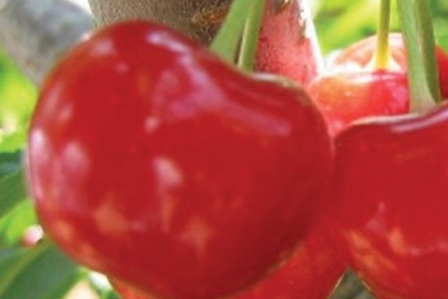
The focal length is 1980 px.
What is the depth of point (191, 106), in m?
0.17
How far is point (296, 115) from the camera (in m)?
0.17
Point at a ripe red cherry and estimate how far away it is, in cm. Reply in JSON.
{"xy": [174, 164], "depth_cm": 16.8}
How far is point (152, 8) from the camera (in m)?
0.22
